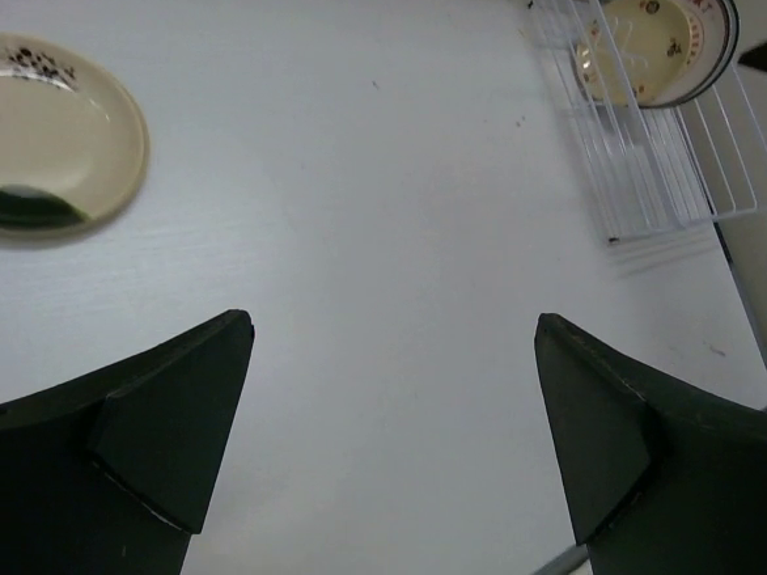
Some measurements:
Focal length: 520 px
Prompt: Is the plate at column 73, row 135 less than 22 cm from the gripper's fingertips?
Response: No.

